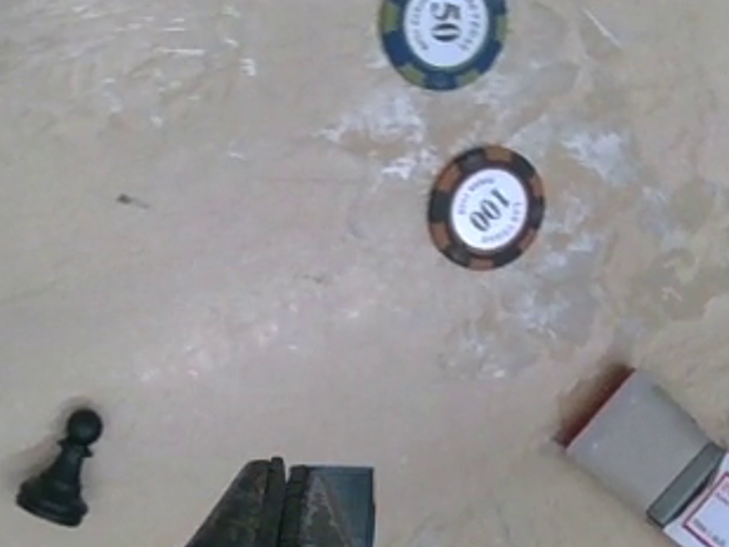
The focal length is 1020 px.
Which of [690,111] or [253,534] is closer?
[253,534]

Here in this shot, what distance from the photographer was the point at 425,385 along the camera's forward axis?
0.336 m

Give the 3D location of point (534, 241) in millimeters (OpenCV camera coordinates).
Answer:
(56, -10, 336)

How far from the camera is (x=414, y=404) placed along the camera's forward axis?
0.336m

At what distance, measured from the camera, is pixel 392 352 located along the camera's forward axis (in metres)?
0.328

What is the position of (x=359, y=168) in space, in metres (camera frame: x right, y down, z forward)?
(-0.002, -0.031, 0.309)

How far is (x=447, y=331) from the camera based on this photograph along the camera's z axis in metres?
0.333

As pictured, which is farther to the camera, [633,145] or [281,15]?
[633,145]

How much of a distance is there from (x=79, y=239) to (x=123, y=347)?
0.035 m

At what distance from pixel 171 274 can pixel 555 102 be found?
0.132 m

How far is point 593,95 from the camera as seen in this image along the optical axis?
329 mm

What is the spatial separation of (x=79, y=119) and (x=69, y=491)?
0.106 m

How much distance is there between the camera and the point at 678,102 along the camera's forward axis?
0.341 meters

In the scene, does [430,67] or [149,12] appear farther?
[430,67]

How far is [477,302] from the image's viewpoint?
0.334 m

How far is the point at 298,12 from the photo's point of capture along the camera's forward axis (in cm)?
29.1

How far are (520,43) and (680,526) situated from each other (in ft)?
0.618

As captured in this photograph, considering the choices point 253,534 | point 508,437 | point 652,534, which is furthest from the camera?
point 652,534

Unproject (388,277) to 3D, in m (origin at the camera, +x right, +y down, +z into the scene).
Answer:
(0.007, 0.001, 0.321)

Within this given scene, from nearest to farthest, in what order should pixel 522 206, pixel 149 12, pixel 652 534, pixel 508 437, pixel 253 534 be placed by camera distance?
pixel 253 534
pixel 149 12
pixel 522 206
pixel 508 437
pixel 652 534

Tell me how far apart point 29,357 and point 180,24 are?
104 mm

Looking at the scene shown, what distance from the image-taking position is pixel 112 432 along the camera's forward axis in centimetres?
30.3

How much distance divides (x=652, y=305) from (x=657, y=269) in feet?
0.042
